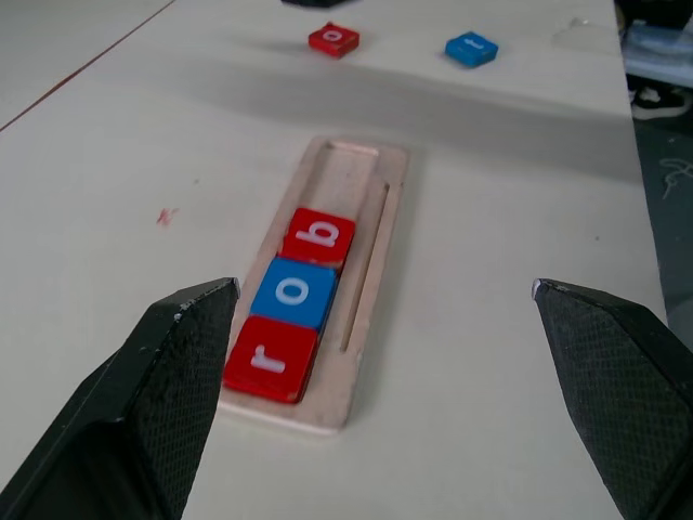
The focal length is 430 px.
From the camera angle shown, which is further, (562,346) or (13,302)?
(13,302)

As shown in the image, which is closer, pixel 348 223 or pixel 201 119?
pixel 348 223

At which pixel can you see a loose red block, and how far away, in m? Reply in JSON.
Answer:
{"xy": [332, 39], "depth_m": 0.313}

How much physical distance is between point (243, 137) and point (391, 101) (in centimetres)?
10.2

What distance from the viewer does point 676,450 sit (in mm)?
60

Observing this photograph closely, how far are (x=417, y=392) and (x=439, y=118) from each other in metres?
0.186

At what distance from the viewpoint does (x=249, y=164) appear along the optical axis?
0.776ft

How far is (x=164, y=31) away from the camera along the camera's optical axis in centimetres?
31.8

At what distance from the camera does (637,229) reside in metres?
0.231

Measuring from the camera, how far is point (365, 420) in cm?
16.2

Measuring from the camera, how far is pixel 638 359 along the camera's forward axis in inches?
2.67

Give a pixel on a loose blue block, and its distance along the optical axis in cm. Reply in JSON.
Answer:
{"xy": [471, 50], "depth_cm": 31.9}

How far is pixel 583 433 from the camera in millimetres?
83

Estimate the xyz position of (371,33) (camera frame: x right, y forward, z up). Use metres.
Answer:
(0.020, 0.334, 0.180)

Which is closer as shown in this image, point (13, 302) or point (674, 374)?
point (674, 374)

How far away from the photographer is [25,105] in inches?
10.15

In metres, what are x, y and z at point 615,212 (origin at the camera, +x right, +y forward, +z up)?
(0.151, 0.238, 0.027)

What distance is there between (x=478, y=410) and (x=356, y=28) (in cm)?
29.8

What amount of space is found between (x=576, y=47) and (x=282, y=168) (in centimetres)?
28.8
